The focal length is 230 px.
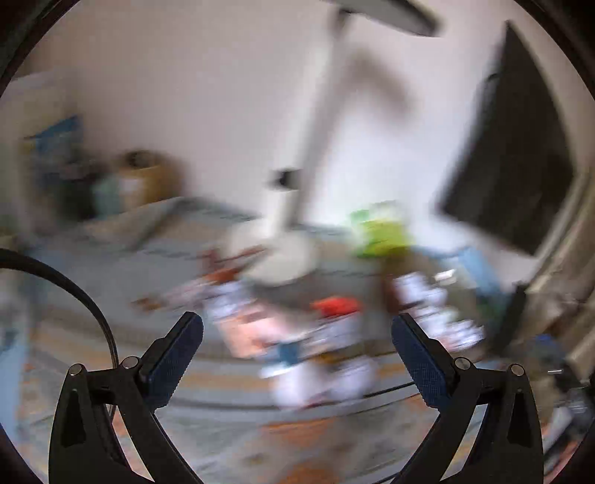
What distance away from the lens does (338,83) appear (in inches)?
12.09

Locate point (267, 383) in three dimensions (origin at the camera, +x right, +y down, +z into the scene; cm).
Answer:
(-3.1, 14.9, 22.1)

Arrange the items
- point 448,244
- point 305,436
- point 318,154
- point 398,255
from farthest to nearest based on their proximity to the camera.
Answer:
point 448,244 → point 398,255 → point 318,154 → point 305,436

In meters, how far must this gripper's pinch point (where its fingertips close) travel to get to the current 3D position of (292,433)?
0.17

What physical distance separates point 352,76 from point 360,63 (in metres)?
0.03

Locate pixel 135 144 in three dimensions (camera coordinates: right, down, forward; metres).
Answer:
(-0.288, -0.187, 0.306)

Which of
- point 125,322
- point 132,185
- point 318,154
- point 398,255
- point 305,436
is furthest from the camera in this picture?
point 398,255

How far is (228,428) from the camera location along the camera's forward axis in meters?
0.17

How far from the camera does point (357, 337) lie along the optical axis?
0.992 feet

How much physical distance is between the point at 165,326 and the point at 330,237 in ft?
1.17

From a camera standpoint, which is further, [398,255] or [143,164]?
[398,255]

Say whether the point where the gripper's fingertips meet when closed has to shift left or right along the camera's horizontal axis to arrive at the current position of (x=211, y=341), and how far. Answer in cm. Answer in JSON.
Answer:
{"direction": "left", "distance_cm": 9.8}

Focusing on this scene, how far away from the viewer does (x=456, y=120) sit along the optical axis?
13.75 inches

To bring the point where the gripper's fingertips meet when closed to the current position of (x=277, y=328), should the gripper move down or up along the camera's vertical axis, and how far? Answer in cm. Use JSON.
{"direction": "down", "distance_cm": 5.1}

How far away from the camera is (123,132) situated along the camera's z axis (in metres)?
0.28

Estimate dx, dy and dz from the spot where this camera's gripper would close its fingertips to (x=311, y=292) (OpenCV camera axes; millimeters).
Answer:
(24, 31, 215)

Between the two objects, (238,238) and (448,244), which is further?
(448,244)

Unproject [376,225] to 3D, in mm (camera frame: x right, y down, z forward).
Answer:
(165, -46, 444)

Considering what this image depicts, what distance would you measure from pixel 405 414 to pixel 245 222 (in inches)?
15.78

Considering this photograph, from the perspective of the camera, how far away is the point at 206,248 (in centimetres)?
35.1

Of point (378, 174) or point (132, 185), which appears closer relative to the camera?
point (132, 185)

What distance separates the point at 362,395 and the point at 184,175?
45.6 cm

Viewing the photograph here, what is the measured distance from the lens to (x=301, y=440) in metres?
0.18

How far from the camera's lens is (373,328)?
0.32 meters

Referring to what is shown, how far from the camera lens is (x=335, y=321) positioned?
10.24 inches

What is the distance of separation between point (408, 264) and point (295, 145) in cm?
31.7

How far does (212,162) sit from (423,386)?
422mm
